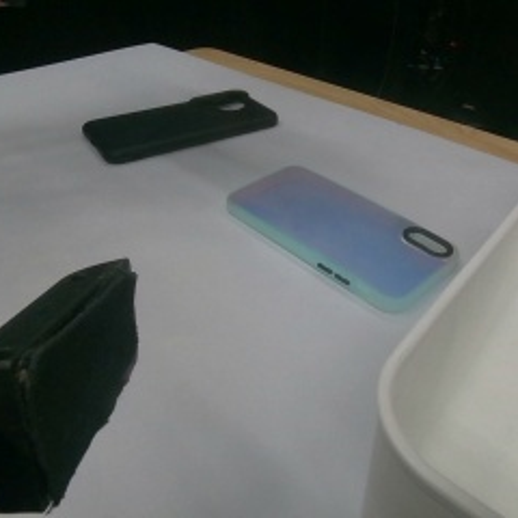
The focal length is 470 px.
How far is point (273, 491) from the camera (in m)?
0.175
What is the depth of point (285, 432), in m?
0.194
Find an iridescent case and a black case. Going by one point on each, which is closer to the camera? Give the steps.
Iridescent case: pixel (346, 236), depth ≈ 29.3 cm
Black case: pixel (178, 124), depth ≈ 41.4 cm
Compare the depths: 29.3 < 41.4
Answer: iridescent case
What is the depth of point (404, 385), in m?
0.117
